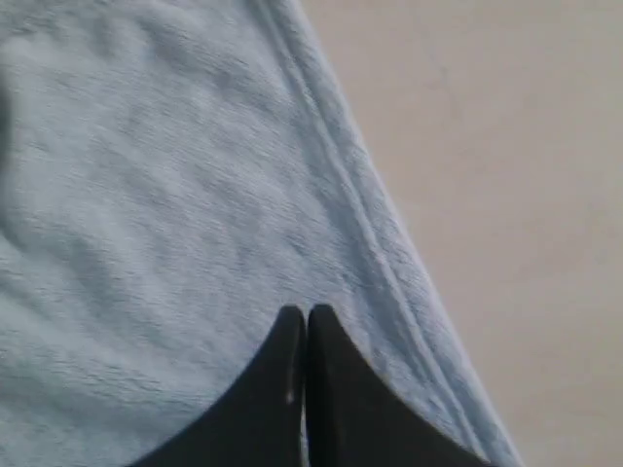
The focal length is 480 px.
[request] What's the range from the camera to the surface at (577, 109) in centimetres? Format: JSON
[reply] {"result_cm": 26.9}
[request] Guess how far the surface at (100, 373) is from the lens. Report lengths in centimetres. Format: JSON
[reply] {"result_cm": 22.0}
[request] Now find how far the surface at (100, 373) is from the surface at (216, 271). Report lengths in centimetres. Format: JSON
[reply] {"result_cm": 6.8}
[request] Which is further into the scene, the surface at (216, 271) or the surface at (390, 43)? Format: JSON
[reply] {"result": "surface at (390, 43)"}
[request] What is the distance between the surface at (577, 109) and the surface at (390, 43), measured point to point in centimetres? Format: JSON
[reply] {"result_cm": 11.0}
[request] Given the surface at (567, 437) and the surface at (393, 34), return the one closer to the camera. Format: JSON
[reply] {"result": "surface at (567, 437)"}
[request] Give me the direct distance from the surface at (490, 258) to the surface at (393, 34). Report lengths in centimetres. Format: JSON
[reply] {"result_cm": 13.4}
